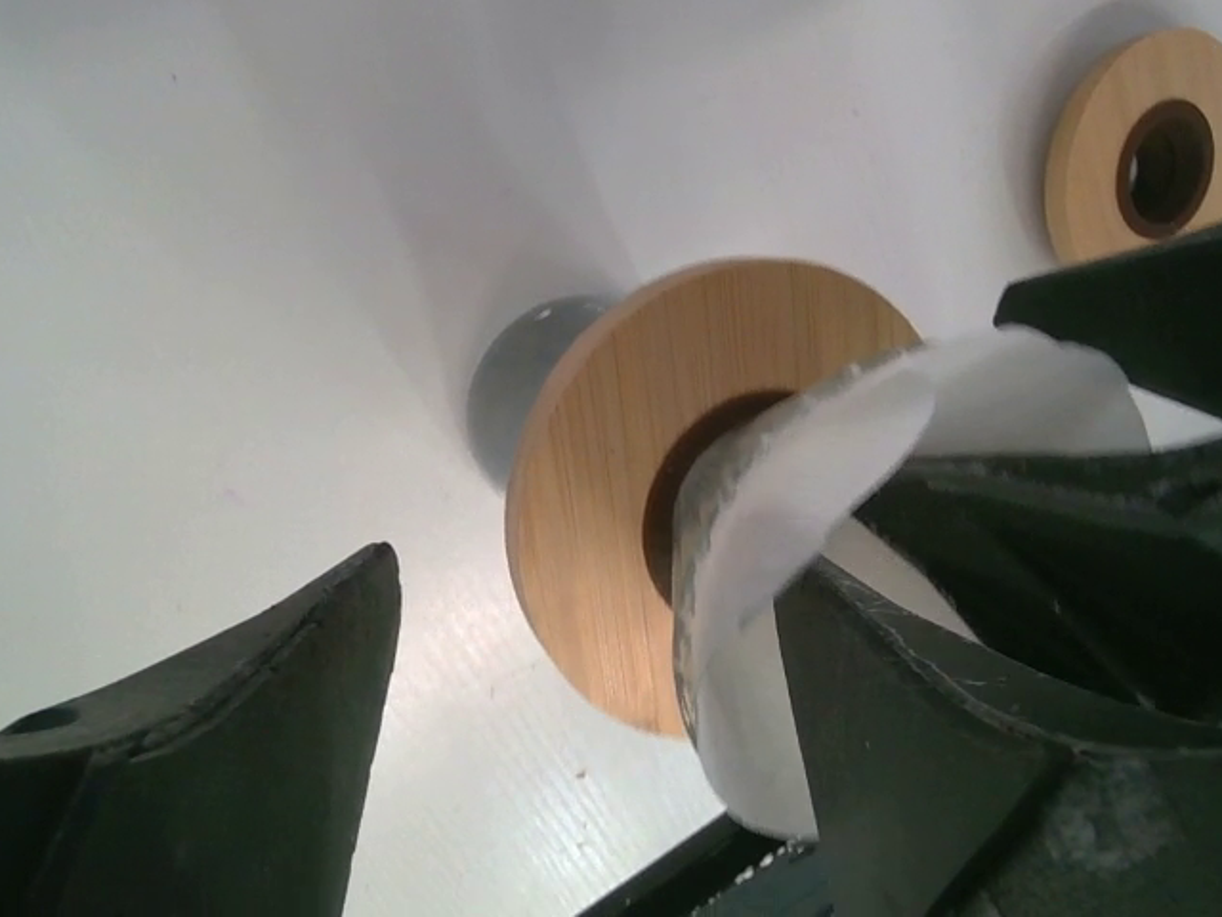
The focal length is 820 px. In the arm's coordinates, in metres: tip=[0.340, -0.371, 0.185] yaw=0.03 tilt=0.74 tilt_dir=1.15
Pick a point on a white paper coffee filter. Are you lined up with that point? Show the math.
White paper coffee filter: at (986, 392)
Where the gripper would land if lowered straight down: (536, 515)
Error right in the image: about 0.065 m
Error up in the image: about 0.029 m
Image right, in the arm's axes = (cos(yaw), sin(yaw)) = (cos(0.03), sin(0.03)) = (1.000, 0.030)
Image up, in the arm's axes = (-sin(yaw), cos(yaw)) = (-0.030, 1.000)
Move = error right * image right + error up * image up = 0.065 * (1.000, 0.030) + 0.029 * (-0.030, 1.000) = (0.064, 0.031) m
Goal = tip + move = (0.340, -0.371) + (0.064, 0.031) = (0.404, -0.340) m
Length of the move = sqrt(0.064^2 + 0.031^2) = 0.071 m
Lined up (within 0.02 m)? 0.071 >= 0.02, so no
